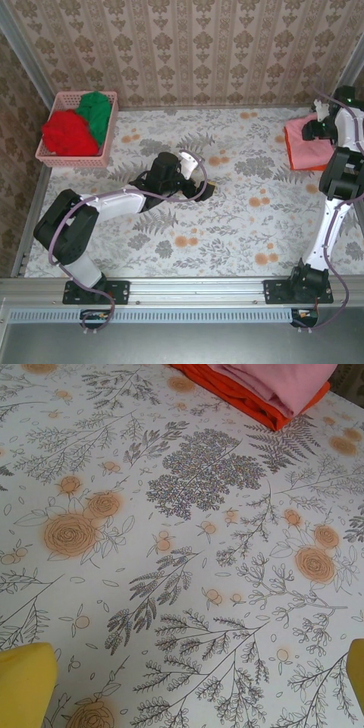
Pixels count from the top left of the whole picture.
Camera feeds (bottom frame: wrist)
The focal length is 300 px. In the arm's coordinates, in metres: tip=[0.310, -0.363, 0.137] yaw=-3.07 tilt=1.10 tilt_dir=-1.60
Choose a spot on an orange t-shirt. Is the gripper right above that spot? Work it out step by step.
Orange t-shirt: at (243, 399)
Spot straight below the gripper: (167, 709)
Offset right in the picture ≈ 0.081 m
Offset up in the picture ≈ 0.366 m
Picture right, in the arm's axes = (cos(yaw), sin(yaw)) = (cos(-3.07), sin(-3.07)) = (-0.997, -0.072)
Picture up, in the arm's axes = (-sin(yaw), cos(yaw)) = (0.072, -0.997)
Move = offset right × picture right + offset up × picture up = 0.081 × (-0.997, -0.072) + 0.366 × (0.072, -0.997) = (-0.054, -0.371) m
Goal = tip + move = (0.310, -0.363) + (-0.054, -0.371) = (0.256, -0.734) m
Length of the move = √((-0.054)² + (-0.371)²) = 0.375 m
Lined up (within 0.02 m)? 0.375 ≥ 0.02, so no
